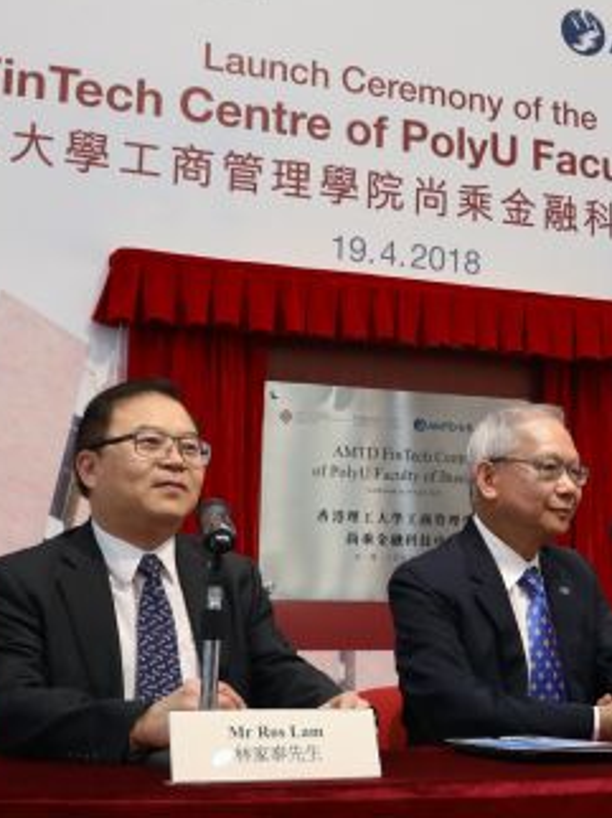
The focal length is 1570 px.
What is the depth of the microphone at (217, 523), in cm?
210.0
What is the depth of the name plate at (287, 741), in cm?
180.1
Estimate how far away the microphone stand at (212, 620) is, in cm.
204.9
